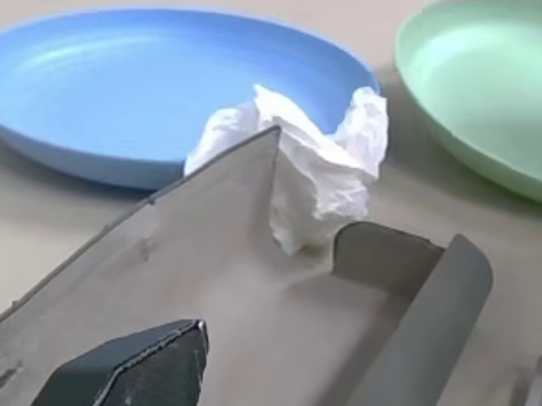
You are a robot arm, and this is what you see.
- how far between pixel (399, 43) and pixel (428, 85)
[centimetres] Answer in a sentence.
- The distance of pixel (399, 43) from pixel (428, 85) is about 2.9 centimetres.
- Tell me which of pixel (399, 43) and pixel (517, 386) sits nearer to the lens. Answer in a sentence.
- Of pixel (399, 43) and pixel (517, 386), the shallower in depth is pixel (517, 386).
- Quick one: pixel (518, 349) or pixel (389, 141), which is farther out from the camera? Answer in a sentence.
- Comparing pixel (389, 141) with pixel (518, 349), the object at greater depth is pixel (389, 141).
- So how far away from us is pixel (343, 71) in this picture? [centimetres] Answer in a sentence.
- Relative to the camera, pixel (343, 71) sits at a depth of 40.9 centimetres.
